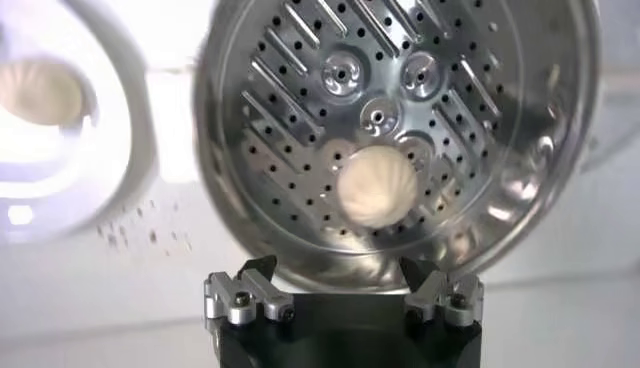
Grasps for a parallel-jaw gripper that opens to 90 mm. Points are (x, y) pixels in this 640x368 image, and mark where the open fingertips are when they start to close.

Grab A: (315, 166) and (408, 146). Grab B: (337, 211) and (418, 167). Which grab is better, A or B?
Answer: B

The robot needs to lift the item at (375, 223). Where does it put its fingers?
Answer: [[337, 211], [413, 154]]

